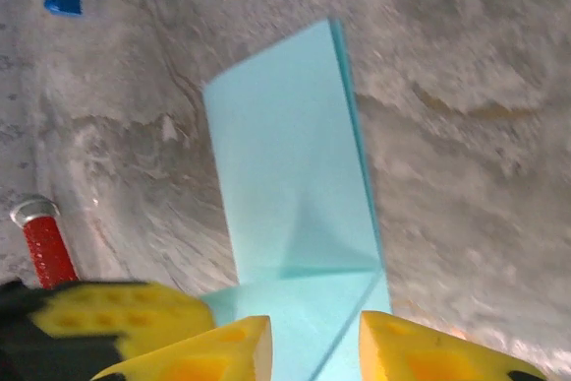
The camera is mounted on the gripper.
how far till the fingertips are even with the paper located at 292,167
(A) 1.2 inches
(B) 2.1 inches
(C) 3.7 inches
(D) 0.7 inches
(C) 3.7 inches
